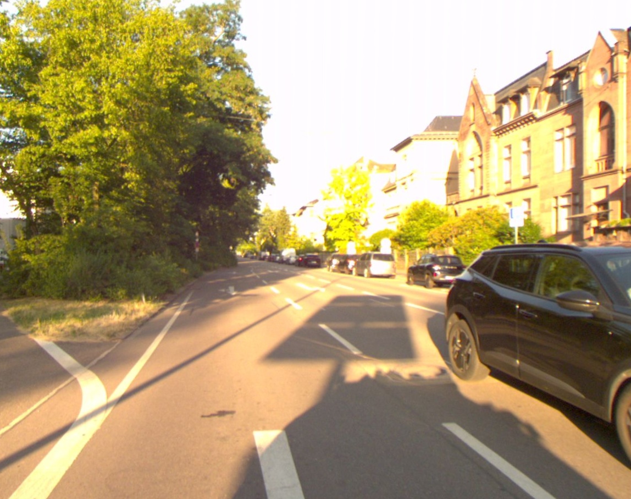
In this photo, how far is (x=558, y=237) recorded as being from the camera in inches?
1335

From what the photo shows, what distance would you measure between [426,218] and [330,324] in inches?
1194

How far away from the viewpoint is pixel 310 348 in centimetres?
854

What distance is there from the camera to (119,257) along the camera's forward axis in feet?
51.3

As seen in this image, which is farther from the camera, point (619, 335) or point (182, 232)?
point (182, 232)

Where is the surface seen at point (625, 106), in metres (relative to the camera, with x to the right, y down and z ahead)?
(14.95, -7.06, 28.17)

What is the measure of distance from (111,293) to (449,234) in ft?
83.8

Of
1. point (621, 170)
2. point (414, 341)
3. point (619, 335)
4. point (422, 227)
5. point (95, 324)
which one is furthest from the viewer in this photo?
point (422, 227)

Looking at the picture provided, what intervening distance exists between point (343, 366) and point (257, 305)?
8449 millimetres

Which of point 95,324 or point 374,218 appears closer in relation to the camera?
point 95,324

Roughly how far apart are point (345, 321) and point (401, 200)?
5000 cm

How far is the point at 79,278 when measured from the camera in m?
13.8

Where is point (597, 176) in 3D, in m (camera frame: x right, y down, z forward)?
(14.48, -3.81, 29.77)

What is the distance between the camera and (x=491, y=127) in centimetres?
4054

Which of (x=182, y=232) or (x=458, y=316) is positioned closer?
(x=458, y=316)

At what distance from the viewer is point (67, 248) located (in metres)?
14.6

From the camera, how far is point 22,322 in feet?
34.6

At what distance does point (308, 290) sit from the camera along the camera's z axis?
20964 mm

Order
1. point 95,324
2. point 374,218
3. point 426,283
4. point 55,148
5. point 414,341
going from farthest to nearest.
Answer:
point 374,218
point 426,283
point 55,148
point 95,324
point 414,341

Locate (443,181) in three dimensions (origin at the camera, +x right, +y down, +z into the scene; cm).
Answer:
(1283, -713, 5651)

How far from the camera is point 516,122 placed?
124ft

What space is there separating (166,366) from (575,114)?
31.8 meters

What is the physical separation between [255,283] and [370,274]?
8321 millimetres
